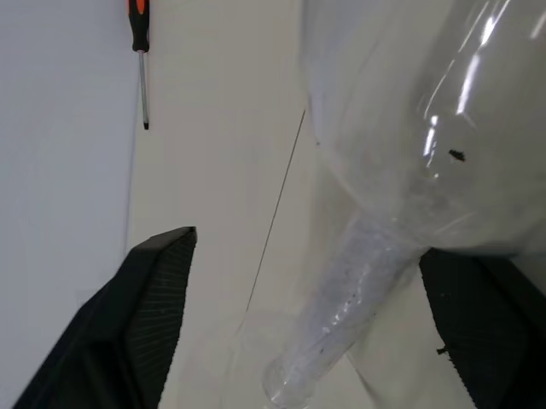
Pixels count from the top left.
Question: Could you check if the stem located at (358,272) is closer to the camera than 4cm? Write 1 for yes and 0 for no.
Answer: 0

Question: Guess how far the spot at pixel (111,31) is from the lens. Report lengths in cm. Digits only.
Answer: 41.7

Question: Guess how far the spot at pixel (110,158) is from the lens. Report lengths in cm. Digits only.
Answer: 50.2

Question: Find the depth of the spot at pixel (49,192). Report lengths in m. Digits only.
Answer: 0.480

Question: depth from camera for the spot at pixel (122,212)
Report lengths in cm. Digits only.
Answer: 55.2

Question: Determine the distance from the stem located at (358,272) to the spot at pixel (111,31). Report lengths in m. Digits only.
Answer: 0.455

